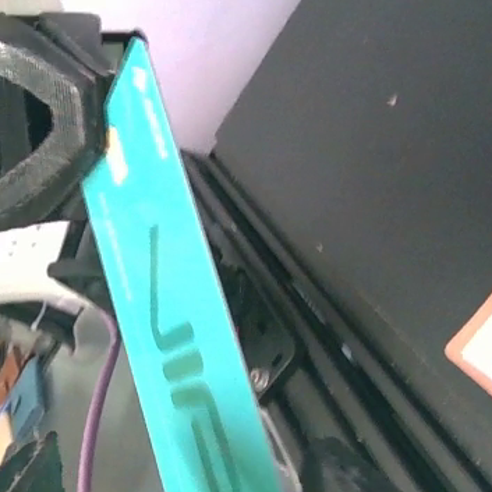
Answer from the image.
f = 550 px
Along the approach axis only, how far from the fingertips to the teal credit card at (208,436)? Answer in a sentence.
The teal credit card at (208,436) lies ahead of the gripper tips, along the gripper axis, by 0.6 centimeters.

